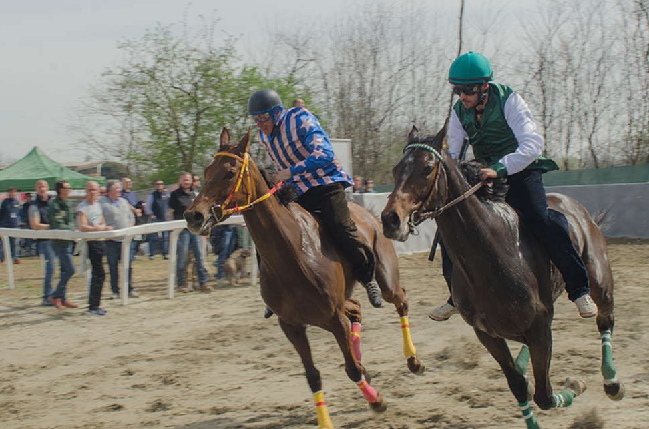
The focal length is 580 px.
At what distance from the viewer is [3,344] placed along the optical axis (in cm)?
757

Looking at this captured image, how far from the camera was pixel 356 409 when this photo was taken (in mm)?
4789

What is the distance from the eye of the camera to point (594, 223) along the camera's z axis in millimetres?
5034

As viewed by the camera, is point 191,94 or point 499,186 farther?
point 191,94

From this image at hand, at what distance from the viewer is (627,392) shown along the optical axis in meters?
4.57

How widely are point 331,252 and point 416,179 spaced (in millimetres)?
1612

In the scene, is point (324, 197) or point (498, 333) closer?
point (498, 333)

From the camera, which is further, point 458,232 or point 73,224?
point 73,224

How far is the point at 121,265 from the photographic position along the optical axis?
9.32 metres

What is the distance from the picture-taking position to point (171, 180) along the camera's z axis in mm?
19600

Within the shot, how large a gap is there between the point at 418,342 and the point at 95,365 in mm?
3644

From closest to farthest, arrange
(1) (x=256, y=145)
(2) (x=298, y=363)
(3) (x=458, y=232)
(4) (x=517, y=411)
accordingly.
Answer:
(3) (x=458, y=232) < (4) (x=517, y=411) < (2) (x=298, y=363) < (1) (x=256, y=145)

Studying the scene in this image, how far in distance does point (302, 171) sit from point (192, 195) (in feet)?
22.1

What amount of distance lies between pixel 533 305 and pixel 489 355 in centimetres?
244

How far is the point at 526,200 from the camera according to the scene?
13.2ft

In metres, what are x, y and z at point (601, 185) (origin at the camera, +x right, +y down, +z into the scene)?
(7.58, -0.79, 15.76)

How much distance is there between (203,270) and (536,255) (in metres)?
7.93

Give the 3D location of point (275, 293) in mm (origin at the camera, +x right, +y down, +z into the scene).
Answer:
(-381, 617, 4538)

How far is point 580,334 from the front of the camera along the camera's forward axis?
6.40m

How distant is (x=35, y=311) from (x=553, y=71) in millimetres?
18994

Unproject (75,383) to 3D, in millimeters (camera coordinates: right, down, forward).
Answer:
(-2510, 1701, 5936)

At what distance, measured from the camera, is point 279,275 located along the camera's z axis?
448 centimetres

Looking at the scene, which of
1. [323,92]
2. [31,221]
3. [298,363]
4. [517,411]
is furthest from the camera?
[323,92]
